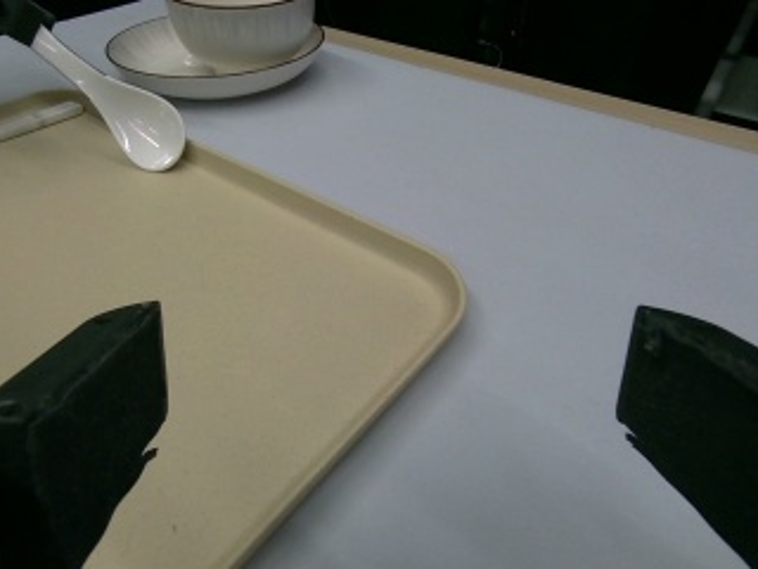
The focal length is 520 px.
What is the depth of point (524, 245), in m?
0.270
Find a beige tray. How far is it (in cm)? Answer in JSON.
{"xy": [24, 235], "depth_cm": 27.7}
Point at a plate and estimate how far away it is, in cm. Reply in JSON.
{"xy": [148, 53], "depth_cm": 44.0}
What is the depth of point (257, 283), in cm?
24.5
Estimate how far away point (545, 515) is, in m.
0.167
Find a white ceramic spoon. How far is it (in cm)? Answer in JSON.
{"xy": [140, 114], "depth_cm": 32.4}
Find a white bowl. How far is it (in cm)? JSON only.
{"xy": [235, 32], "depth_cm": 36.9}
